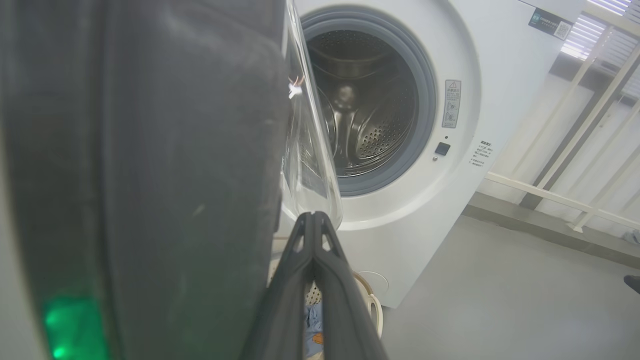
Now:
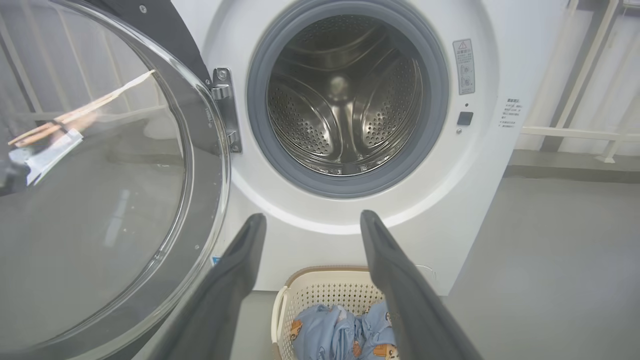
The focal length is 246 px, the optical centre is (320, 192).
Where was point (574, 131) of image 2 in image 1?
[552, 195]
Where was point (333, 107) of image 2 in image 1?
[336, 112]
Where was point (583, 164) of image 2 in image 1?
[554, 227]
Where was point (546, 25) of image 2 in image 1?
[527, 85]
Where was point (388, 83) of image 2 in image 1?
[390, 104]
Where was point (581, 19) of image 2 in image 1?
[581, 95]
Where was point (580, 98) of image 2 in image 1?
[565, 166]
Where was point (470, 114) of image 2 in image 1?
[447, 146]
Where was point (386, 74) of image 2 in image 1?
[390, 96]
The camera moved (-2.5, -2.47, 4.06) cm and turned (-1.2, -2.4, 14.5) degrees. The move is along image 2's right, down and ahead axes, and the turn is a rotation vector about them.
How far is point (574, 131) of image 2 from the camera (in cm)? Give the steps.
Same point in image 1: (552, 195)
Lens distortion: too large to triangulate
Estimated depth: about 128.6 cm
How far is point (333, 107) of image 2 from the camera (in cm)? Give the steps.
Same point in image 1: (336, 112)
Lens distortion: small
Without the rotation = (336, 112) rotated by (1.2, 2.4, -14.5) degrees = (325, 103)
Shift in x = 325 - 333 = -8 px, too small to triangulate
Estimated depth: about 74.5 cm
